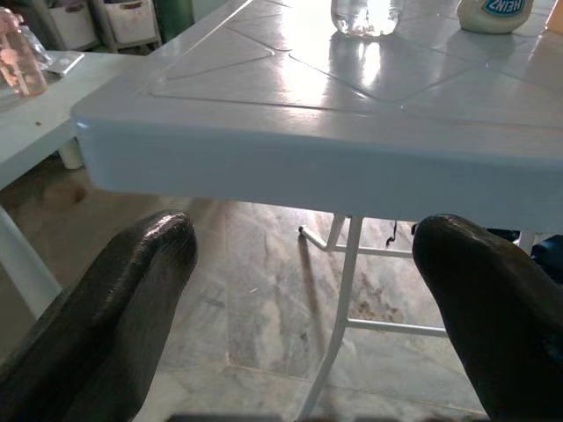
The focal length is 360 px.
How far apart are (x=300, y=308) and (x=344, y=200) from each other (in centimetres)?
85.7

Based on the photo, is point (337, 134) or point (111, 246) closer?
point (111, 246)

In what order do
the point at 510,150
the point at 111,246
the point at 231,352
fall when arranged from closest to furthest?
the point at 111,246, the point at 510,150, the point at 231,352

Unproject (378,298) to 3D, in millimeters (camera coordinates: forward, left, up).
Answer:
(1002, -263, -245)

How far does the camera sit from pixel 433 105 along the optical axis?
7.91 inches

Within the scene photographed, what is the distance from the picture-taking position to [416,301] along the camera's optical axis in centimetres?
99.5

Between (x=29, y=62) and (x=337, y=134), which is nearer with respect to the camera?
(x=337, y=134)

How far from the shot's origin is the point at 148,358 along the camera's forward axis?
2.83 inches

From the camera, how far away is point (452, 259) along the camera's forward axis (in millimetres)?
84

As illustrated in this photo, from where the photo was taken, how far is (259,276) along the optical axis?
1.069m

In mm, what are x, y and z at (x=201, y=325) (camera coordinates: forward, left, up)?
(949, 219, -304)

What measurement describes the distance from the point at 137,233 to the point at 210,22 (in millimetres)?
341

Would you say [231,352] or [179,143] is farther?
[231,352]

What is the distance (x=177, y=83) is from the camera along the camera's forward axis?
0.218 m

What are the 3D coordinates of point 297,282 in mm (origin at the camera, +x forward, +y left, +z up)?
(1052, -39, -210)

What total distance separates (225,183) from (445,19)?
1.069 ft

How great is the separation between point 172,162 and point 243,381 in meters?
0.790

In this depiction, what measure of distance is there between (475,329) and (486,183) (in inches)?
4.21

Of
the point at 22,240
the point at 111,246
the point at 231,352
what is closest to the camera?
the point at 111,246

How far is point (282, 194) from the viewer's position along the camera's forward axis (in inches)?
7.07

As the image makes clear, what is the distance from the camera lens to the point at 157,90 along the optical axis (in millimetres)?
209

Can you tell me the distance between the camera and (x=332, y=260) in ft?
3.666

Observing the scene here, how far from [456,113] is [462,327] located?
0.480 feet
